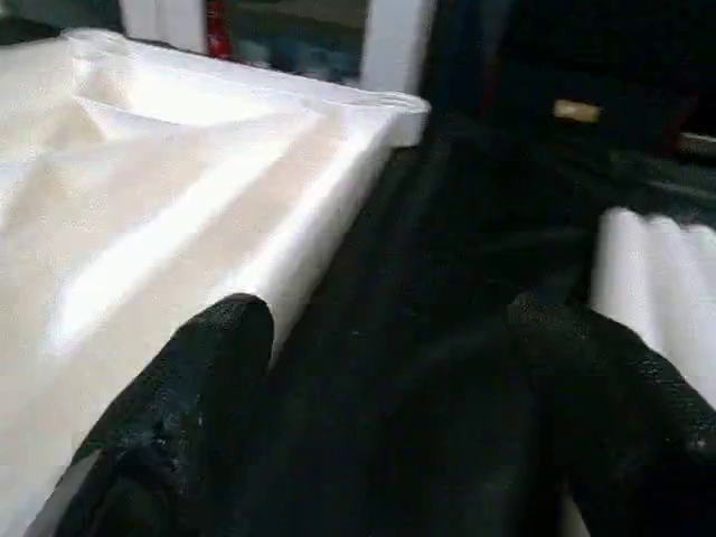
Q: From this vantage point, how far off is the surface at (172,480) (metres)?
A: 0.062 metres
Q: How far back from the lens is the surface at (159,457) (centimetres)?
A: 6.0 centimetres
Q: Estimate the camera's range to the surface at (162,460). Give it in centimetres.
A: 6.0 centimetres
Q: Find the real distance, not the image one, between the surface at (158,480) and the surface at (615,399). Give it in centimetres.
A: 6.9 centimetres
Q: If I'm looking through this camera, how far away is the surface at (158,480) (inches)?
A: 2.4 inches
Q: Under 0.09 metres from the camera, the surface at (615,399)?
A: yes
